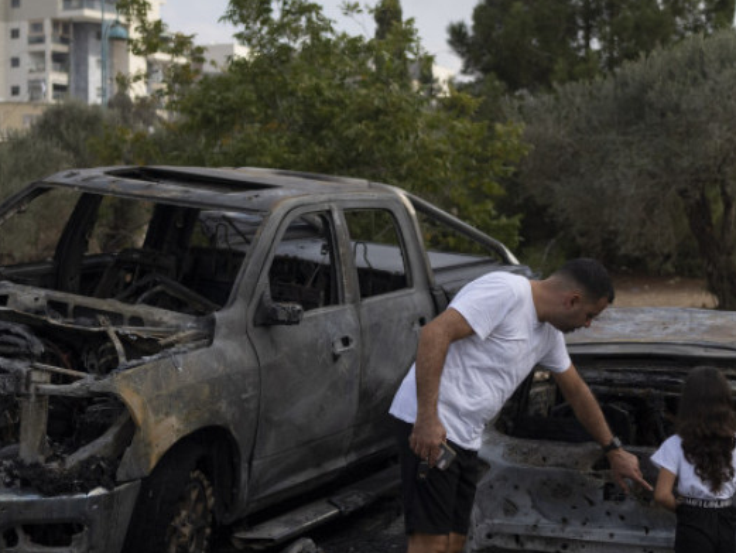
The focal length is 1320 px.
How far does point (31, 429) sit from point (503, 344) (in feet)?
6.47

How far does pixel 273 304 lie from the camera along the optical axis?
6533mm

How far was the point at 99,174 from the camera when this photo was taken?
740 cm

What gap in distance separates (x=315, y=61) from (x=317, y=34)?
0.40 metres

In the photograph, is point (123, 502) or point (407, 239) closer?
point (123, 502)

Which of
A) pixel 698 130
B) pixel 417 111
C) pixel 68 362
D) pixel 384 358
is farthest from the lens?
pixel 698 130

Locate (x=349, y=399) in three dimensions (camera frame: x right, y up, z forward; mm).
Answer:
(-98, -655, 7073)

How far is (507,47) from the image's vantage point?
38.6m

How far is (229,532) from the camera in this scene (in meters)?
6.67

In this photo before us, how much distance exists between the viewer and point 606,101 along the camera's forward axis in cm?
2282

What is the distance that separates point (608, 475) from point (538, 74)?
1346 inches

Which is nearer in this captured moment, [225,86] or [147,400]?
[147,400]

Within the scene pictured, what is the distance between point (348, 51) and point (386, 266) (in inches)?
260

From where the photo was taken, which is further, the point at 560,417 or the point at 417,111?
the point at 417,111

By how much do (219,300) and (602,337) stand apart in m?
2.52

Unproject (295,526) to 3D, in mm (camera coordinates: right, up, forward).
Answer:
(-357, -1239, 6593)

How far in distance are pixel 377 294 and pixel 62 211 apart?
14652 mm

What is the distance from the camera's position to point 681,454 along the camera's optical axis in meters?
4.88

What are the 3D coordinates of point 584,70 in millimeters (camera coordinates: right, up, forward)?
(5879, 5610, 35791)

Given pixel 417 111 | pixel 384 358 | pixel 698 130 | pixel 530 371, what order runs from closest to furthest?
1. pixel 530 371
2. pixel 384 358
3. pixel 417 111
4. pixel 698 130

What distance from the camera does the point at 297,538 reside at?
710 cm

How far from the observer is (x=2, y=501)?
526 centimetres

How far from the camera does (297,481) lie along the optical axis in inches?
266
